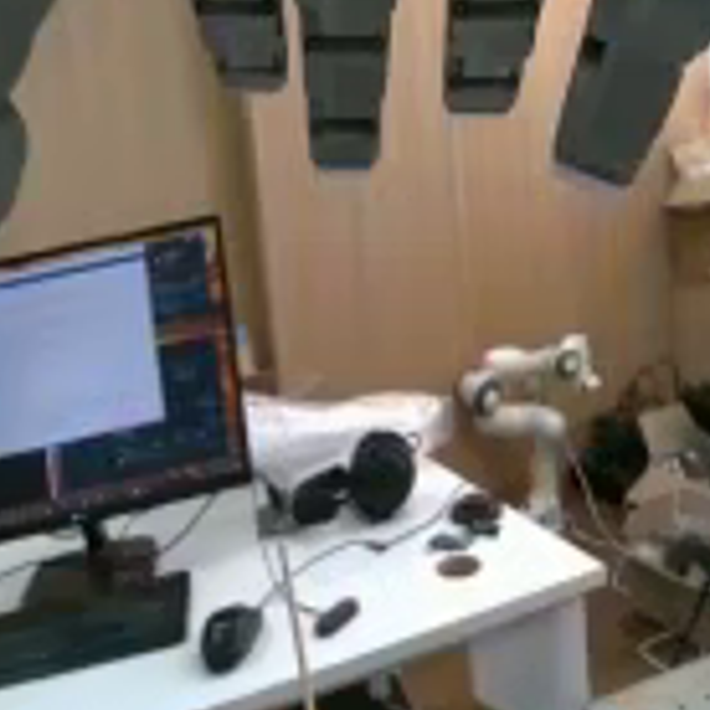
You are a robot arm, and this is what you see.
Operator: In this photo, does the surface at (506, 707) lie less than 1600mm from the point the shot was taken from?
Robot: Yes
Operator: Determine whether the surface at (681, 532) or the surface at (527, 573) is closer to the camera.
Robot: The surface at (527, 573)
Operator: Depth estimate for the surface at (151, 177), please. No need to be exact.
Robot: Approximately 2672mm
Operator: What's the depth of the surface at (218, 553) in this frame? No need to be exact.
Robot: Approximately 1099mm
